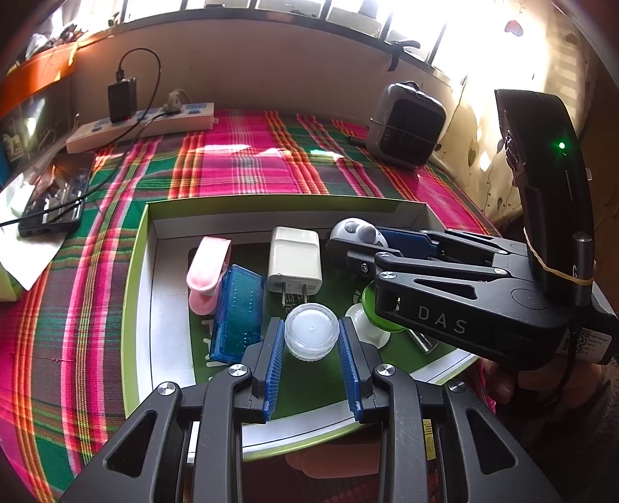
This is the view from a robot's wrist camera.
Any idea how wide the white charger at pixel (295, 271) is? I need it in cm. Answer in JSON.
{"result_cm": 3.2}
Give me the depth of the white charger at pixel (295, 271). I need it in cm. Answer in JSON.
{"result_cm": 14.1}
